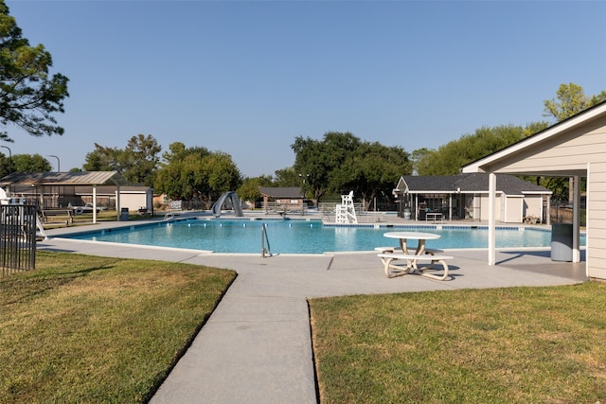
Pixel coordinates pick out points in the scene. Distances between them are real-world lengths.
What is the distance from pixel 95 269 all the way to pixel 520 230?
22600 mm

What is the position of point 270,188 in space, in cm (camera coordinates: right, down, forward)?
(-562, -228, 6975)

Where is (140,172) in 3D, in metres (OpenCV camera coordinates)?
(-31.97, -5.78, 79.81)

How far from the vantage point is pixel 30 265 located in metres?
8.20

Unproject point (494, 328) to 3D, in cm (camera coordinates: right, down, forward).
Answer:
(220, 146, 466)

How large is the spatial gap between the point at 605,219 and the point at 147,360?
7656mm

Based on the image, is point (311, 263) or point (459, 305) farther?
point (311, 263)

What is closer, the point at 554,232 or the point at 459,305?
the point at 459,305

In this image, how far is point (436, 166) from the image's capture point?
49.5 metres

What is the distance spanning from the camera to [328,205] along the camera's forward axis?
40625mm

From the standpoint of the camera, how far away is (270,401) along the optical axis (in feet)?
9.70

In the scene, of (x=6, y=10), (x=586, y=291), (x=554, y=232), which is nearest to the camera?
(x=586, y=291)

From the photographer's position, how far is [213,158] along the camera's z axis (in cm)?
5141

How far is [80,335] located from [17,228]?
4.21 metres

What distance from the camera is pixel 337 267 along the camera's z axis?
29.7 ft

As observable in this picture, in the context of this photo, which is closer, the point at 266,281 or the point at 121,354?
the point at 121,354

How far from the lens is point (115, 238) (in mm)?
18781

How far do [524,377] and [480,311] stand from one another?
2033 mm

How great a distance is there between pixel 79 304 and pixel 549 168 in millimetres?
8685

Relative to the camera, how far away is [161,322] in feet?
15.6

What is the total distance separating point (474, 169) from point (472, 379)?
7.52 metres

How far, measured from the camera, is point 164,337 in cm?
423

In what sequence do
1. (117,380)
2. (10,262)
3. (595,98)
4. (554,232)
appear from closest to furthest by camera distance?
(117,380) → (10,262) → (554,232) → (595,98)
